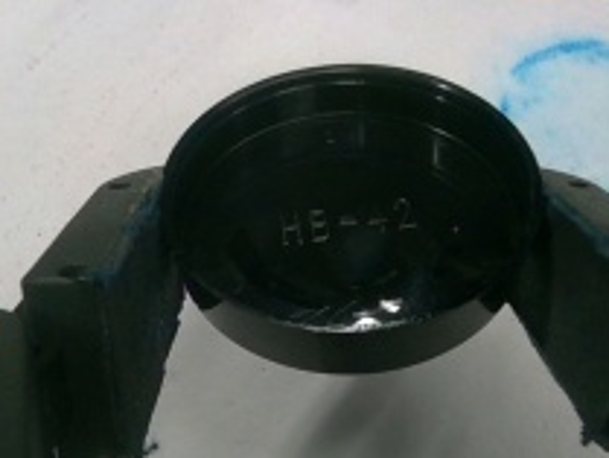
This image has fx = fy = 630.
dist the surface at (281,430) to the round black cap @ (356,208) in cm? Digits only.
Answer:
6.0
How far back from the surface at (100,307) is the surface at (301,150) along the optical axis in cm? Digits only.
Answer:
3.0
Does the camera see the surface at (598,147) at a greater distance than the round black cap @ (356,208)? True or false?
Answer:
True.
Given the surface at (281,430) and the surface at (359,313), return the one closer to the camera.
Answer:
surface at (359,313)
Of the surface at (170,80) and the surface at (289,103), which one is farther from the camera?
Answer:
surface at (170,80)
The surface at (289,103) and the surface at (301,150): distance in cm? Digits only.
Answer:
0.7
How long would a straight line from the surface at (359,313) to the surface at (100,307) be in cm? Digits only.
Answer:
3.6
